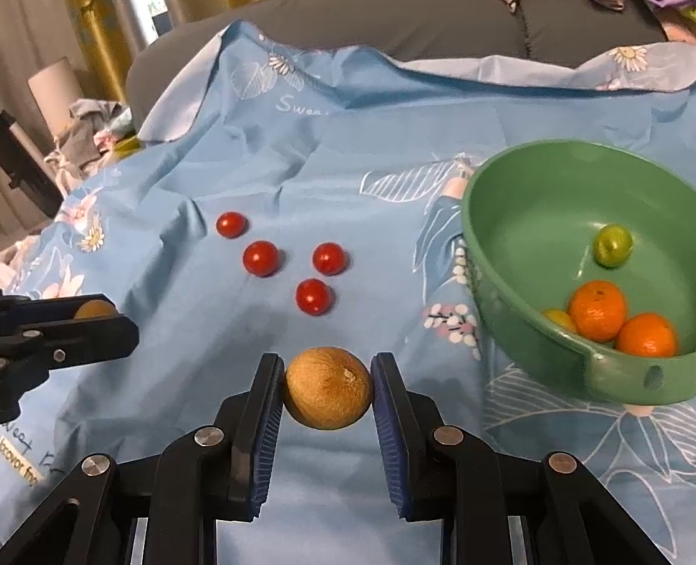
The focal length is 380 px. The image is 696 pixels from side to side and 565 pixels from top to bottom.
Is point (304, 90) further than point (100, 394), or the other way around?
point (304, 90)

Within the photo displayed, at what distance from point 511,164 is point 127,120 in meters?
0.779

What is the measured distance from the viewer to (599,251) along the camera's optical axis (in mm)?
251

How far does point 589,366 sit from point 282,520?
17.0 cm

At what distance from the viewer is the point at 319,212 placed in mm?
364

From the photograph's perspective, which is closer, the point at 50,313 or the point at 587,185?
the point at 50,313

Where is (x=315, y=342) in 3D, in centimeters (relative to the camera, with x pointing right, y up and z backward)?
(-2.3, -4.3, -27.0)

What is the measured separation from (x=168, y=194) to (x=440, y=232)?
31.6cm

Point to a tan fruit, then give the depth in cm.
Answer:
(328,388), 10.6 cm

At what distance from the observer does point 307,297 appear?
279 mm

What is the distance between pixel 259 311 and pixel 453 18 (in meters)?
0.530

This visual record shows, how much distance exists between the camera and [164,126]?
632mm

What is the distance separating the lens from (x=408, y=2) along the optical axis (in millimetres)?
495

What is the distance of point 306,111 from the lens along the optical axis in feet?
1.911

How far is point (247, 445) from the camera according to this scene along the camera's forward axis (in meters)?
0.077

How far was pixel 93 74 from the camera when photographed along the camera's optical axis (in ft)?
3.175

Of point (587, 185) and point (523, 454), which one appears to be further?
point (587, 185)

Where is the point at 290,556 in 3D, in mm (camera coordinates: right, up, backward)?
(-28, -145, -163)
